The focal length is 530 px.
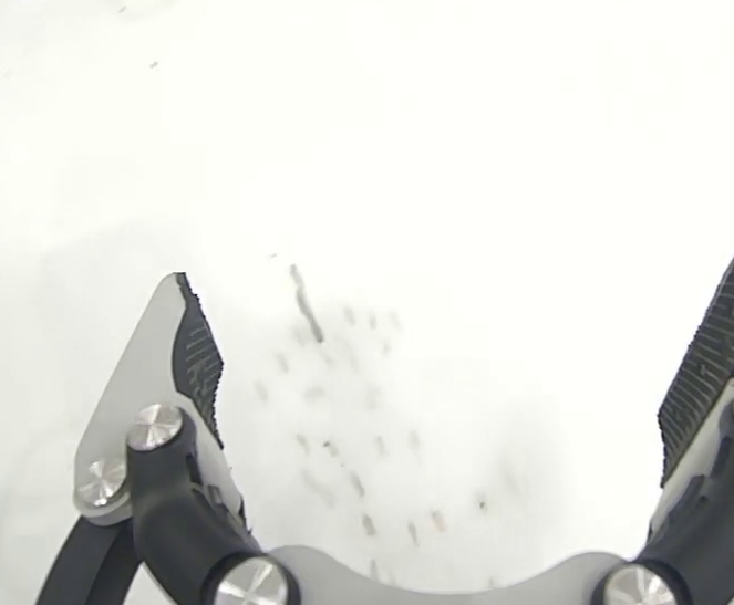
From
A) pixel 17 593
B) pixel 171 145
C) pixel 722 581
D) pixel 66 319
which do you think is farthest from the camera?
pixel 171 145

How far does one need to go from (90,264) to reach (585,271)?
0.671ft

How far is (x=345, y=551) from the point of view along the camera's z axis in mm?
190

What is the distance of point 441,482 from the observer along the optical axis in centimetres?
19.6

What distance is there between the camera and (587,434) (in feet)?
0.664

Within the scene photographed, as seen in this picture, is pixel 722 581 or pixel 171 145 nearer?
pixel 722 581

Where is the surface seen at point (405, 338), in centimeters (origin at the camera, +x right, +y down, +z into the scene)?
(1.6, 1.3, 21.0)

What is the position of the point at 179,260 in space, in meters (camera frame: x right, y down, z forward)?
(-0.074, -0.018, 0.218)

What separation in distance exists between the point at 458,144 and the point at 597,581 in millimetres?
207

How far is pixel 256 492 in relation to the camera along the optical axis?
194mm

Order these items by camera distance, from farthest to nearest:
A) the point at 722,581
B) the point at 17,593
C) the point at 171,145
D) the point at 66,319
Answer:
1. the point at 171,145
2. the point at 66,319
3. the point at 17,593
4. the point at 722,581

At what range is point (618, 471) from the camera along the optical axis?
0.652 ft

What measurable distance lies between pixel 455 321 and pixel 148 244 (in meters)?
0.128

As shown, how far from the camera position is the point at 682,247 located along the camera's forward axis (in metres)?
0.226

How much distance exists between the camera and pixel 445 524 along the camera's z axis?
192 mm

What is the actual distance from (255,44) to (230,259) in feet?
0.368

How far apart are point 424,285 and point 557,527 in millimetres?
102

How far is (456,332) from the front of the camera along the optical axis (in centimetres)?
21.2

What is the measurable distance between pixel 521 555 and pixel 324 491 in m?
0.073

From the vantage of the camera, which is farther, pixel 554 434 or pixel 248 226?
pixel 248 226

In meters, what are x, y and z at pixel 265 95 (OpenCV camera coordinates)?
(-0.047, -0.097, 0.242)

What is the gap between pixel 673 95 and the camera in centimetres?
25.0

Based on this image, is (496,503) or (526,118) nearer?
(496,503)
